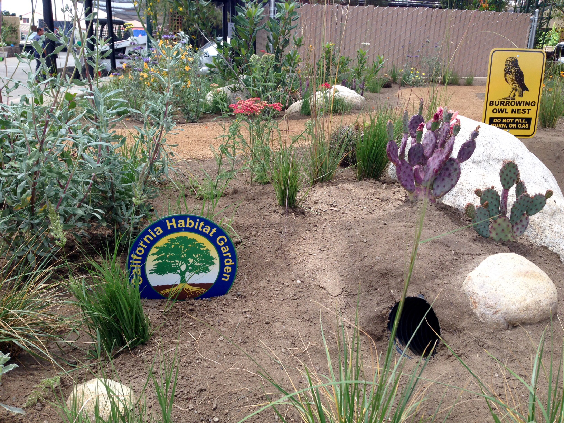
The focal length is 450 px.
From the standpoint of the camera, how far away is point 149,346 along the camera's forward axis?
76.4 inches

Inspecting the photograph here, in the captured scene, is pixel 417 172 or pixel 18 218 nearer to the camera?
pixel 18 218

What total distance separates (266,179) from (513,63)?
260cm

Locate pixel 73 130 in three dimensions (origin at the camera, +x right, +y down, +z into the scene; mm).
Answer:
(-1245, -485, 2693)

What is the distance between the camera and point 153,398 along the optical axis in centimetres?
168

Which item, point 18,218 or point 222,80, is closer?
point 18,218

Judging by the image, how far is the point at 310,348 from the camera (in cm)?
201

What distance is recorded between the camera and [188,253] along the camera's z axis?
2191mm

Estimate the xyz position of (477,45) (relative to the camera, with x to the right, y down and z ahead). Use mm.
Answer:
(5559, -4723, 12812)

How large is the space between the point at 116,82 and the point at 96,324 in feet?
24.4

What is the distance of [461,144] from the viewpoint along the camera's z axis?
145 inches

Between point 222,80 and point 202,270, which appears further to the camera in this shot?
point 222,80

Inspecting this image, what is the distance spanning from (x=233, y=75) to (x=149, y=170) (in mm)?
4674

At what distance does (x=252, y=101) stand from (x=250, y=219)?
32.7 inches

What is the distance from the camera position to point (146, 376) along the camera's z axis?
1.78 m

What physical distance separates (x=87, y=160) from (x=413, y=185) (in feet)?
6.83

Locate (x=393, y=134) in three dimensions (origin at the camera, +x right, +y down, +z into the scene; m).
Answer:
(0.78, -0.54, 3.14)

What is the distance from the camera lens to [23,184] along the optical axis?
6.77 feet

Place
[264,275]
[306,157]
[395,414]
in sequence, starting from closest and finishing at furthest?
[395,414] < [264,275] < [306,157]

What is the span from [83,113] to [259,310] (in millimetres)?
1293

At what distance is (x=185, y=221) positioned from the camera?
2125 mm

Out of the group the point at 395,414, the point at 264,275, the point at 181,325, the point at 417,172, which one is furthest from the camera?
the point at 417,172

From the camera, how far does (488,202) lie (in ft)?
9.08
